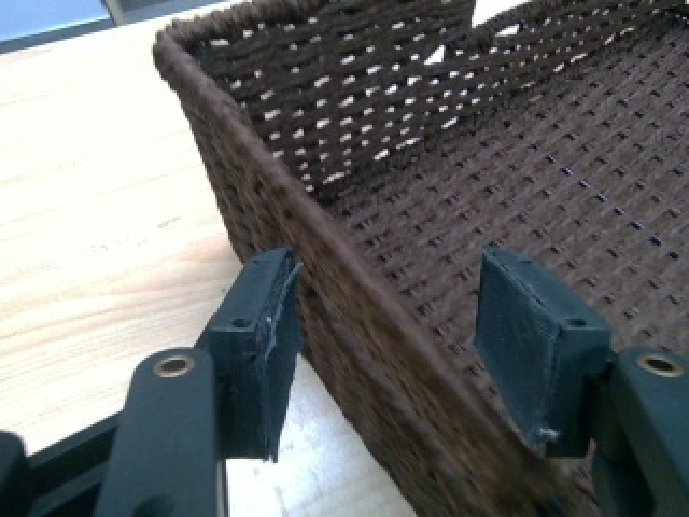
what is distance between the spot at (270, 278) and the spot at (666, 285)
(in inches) They're about 8.8in apart.
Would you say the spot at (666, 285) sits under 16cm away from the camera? no
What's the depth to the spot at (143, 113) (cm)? Roughly 31.5cm from the viewpoint.
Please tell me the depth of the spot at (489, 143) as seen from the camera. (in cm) Approximately 27.9cm.
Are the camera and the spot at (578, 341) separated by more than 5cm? yes
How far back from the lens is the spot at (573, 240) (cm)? 24.4cm from the camera.
